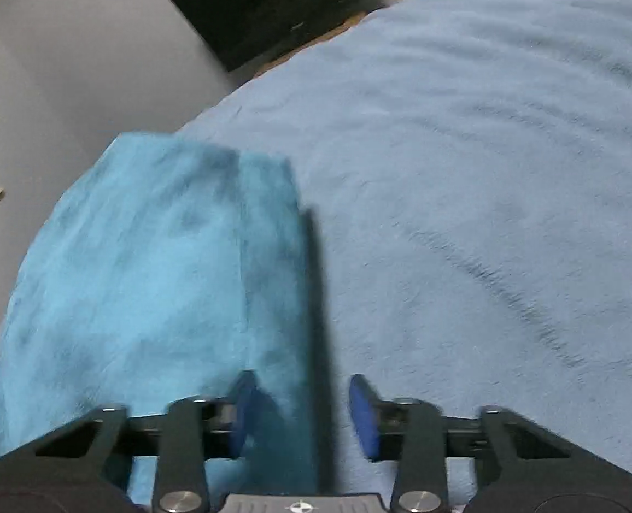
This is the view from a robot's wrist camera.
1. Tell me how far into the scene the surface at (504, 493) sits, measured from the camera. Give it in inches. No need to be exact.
About 2in
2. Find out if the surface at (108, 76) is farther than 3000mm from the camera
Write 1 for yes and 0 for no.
0
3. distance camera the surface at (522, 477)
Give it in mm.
About 55mm
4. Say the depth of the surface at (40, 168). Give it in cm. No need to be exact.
About 194cm
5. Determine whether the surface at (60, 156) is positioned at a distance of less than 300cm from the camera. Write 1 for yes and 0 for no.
1
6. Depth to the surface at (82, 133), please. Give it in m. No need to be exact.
About 2.19m
